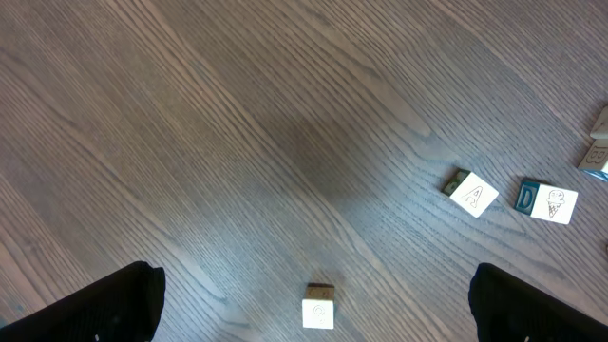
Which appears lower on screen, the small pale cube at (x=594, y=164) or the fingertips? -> the fingertips
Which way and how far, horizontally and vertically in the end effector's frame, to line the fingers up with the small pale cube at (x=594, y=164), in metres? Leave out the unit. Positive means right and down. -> 0.25, 0.04
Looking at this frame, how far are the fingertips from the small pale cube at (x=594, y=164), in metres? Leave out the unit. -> 0.31
